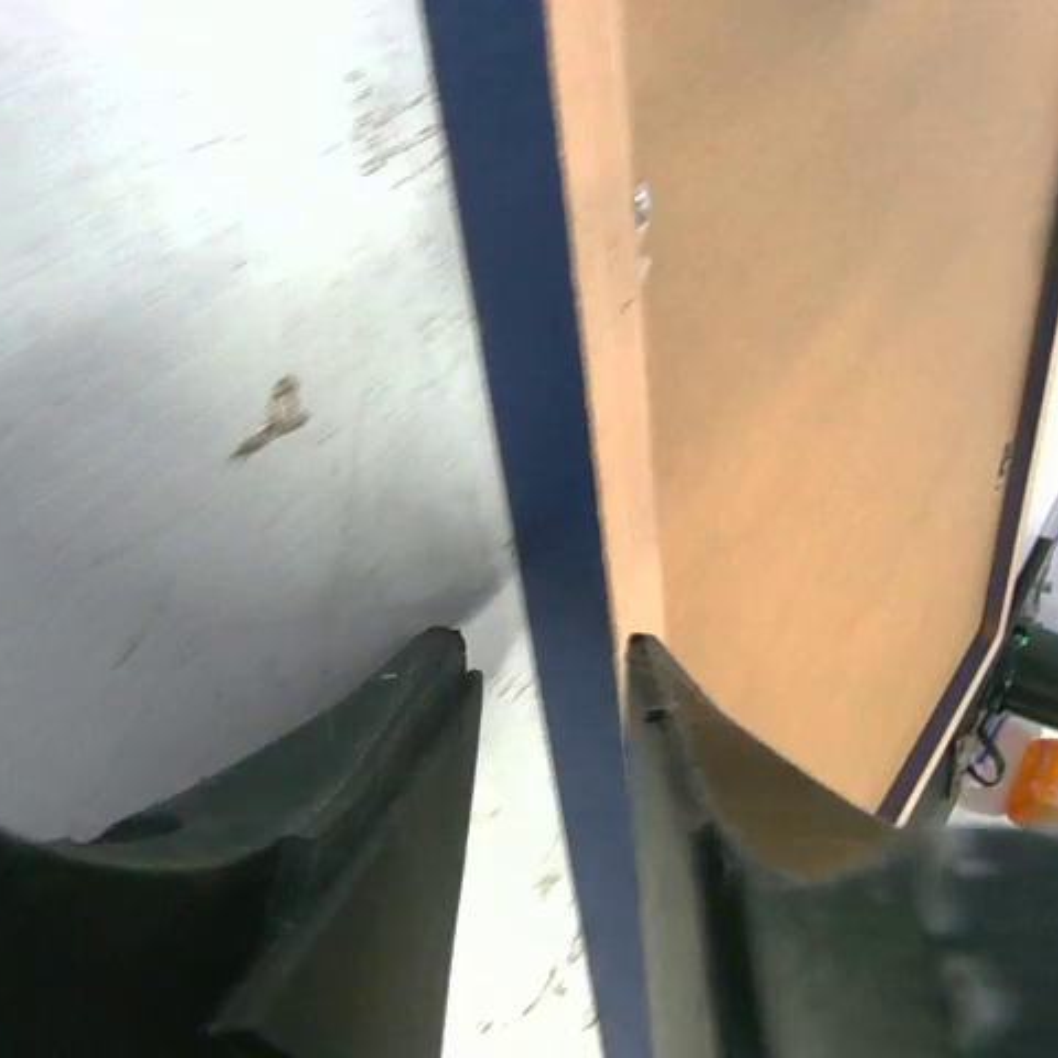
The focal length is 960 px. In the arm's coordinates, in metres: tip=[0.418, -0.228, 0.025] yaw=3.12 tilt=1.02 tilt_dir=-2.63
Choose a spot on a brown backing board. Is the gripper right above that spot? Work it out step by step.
Brown backing board: at (851, 126)
Where the gripper would land: (484, 625)
Error right in the picture ≈ 0.125 m
Error up in the picture ≈ 0.072 m
Picture right, in the arm's axes = (cos(yaw), sin(yaw)) = (cos(3.12), sin(3.12)) = (-1.000, 0.022)
Picture up, in the arm's axes = (-sin(yaw), cos(yaw)) = (-0.022, -1.000)
Move = error right × picture right + error up × picture up = 0.125 × (-1.000, 0.022) + 0.072 × (-0.022, -1.000) = (-0.127, -0.069) m
New position = tip + move = (0.418, -0.228) + (-0.127, -0.069) = (0.291, -0.297) m
Distance to move = √((-0.127)² + (-0.069)²) = 0.145 m
Lined up (within 0.02 m)? 0.145 ≥ 0.02, so no
